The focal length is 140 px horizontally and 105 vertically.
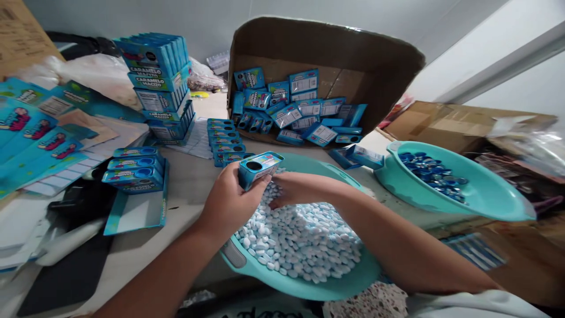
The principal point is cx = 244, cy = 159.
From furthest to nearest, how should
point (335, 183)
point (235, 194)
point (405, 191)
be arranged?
point (405, 191)
point (335, 183)
point (235, 194)

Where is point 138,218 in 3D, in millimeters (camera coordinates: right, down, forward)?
(-223, 165, 296)

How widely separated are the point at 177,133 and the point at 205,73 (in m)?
0.530

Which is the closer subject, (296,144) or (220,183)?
(220,183)

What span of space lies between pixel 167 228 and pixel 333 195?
321 mm

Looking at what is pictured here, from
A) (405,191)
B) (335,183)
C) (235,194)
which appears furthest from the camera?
(405,191)

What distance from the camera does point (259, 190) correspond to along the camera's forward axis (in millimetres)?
198

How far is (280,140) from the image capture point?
1.654ft

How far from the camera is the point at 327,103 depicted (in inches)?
20.99

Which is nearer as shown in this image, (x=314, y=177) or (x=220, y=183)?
(x=220, y=183)

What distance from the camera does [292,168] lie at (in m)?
0.379

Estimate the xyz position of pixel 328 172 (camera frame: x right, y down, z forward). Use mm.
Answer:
(208, 42, 347)

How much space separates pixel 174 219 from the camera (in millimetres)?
303

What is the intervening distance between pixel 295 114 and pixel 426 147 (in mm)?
473

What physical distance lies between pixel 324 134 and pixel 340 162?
140 millimetres

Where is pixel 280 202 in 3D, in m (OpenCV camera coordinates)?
(0.067, 0.106, 0.260)

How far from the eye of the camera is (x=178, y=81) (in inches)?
13.50

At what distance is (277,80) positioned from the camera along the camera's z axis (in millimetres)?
513

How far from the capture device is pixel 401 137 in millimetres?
1160

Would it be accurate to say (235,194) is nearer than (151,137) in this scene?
Yes

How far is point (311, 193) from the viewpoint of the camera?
0.215 metres

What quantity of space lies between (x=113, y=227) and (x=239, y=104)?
49.7 cm

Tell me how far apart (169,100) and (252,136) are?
10.95 inches
